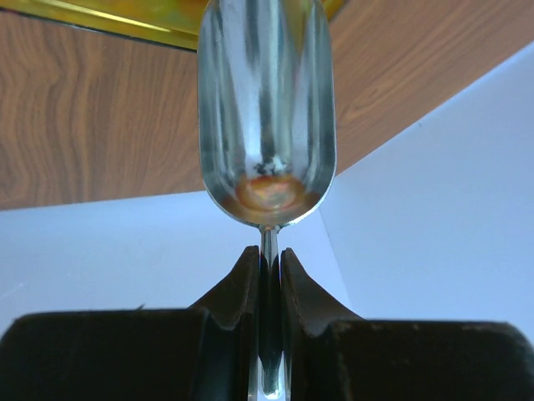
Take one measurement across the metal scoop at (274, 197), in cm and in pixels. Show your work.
Physical span ≈ 4.0 cm
Opposite edges: (214, 200), (324, 196)
Span in pixels = sqrt((324 - 214)^2 + (200 - 196)^2) = 110 px
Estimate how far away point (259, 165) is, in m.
0.115
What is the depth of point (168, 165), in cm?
39.4
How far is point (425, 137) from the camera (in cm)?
49.4
